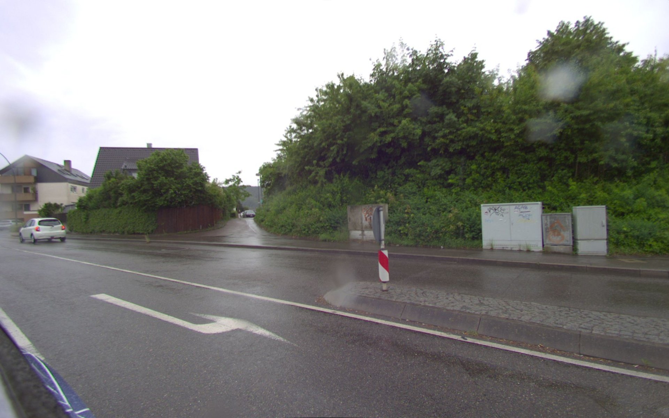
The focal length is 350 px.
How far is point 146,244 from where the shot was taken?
61.8 ft

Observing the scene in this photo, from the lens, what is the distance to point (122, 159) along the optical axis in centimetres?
3841

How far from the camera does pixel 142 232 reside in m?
23.0

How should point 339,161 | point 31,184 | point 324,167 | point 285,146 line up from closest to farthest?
point 339,161, point 324,167, point 285,146, point 31,184

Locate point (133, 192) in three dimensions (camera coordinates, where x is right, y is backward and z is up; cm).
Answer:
(-1321, -2350, 101)

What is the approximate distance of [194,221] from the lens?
23.4 meters

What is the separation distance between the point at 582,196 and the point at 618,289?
3.48 meters

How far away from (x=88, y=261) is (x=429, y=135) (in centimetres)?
1441

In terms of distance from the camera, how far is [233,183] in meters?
47.4

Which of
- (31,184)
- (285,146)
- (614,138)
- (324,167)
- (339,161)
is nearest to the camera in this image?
(614,138)

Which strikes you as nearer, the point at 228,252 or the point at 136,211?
the point at 228,252

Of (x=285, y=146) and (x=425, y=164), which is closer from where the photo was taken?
(x=425, y=164)

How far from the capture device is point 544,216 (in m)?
11.1

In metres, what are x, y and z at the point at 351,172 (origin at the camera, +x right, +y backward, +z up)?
(1.20, -18.90, 1.84)

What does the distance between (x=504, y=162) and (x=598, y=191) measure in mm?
3432

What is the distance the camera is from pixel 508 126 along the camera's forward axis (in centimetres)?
1400

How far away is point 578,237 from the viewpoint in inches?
420

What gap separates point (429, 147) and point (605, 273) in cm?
861

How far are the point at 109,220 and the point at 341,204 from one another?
17966 millimetres

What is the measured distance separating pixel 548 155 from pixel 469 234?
16.6 ft

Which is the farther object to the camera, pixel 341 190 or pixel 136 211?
pixel 136 211

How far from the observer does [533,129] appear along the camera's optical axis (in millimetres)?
13360

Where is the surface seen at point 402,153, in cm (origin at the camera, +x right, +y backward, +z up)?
(386, -1831, 280)
